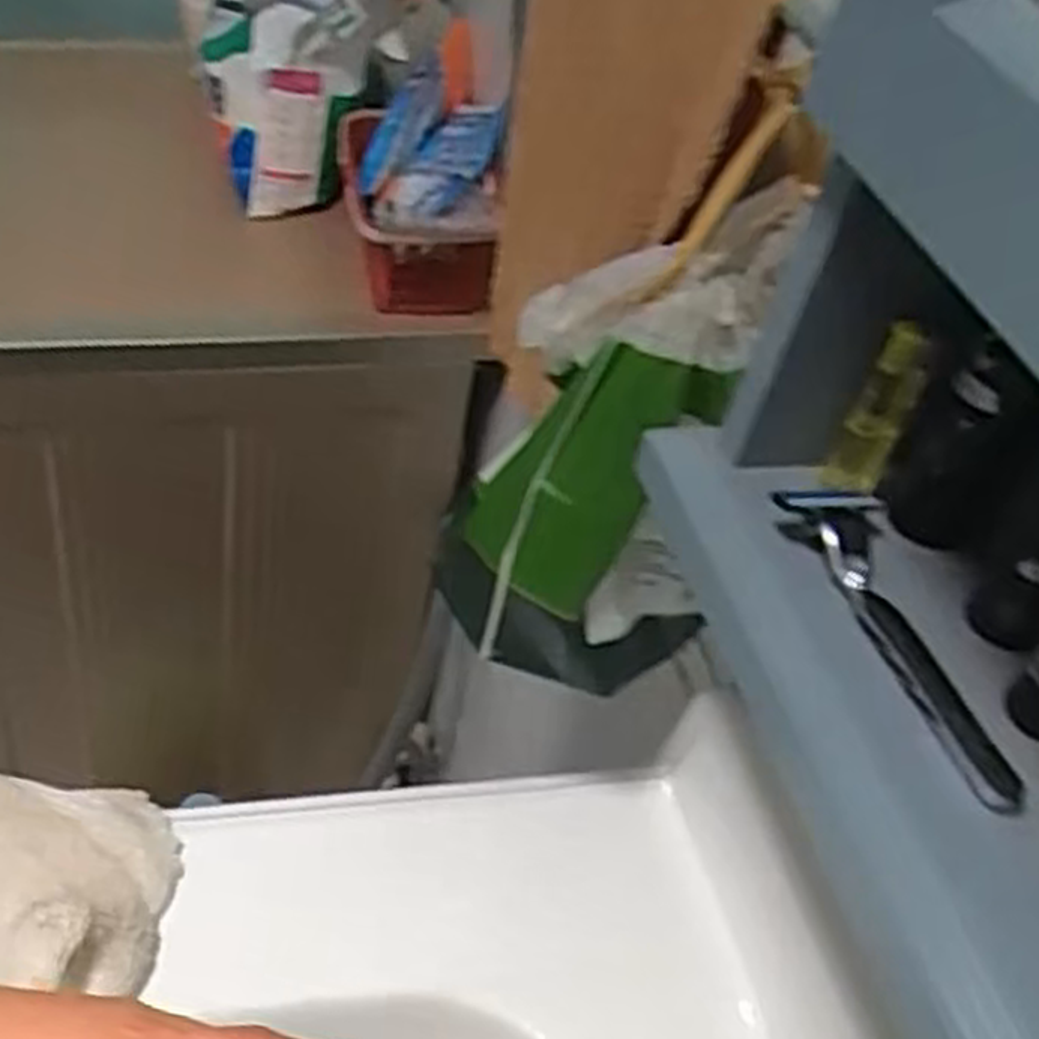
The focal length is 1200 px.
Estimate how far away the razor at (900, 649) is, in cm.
40.8
